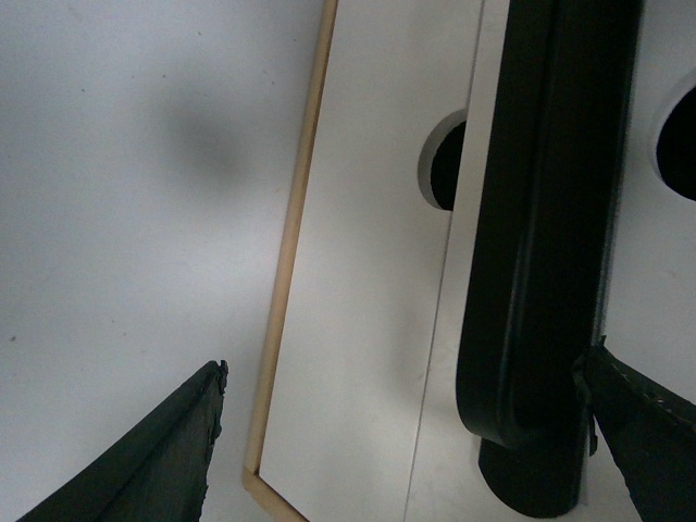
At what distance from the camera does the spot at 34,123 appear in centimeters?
About 18.0 cm from the camera.
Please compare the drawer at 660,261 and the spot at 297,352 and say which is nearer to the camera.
I'd say the drawer at 660,261.
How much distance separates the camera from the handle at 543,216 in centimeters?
Around 10.2 cm.
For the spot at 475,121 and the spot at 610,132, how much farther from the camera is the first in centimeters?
The spot at 475,121 sits 4.3 cm further back.
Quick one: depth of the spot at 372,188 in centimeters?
About 20.2 cm from the camera.
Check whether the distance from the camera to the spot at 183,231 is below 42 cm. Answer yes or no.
yes
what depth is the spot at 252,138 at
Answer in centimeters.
24.5 cm, roughly.
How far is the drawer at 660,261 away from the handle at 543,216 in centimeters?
Best guess: 3.4 cm.
